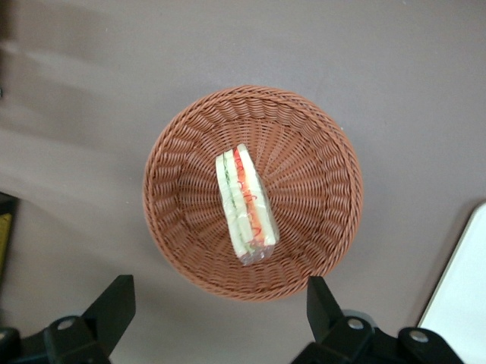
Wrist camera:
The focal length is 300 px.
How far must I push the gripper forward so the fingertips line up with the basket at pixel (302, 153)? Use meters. 0.266 meters in the pointing direction.
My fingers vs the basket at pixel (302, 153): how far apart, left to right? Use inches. It's 3.7 inches right.
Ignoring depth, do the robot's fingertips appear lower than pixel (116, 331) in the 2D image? No.
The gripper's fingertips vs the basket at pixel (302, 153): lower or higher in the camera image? In the camera image, the gripper's fingertips appear lower than the basket at pixel (302, 153).
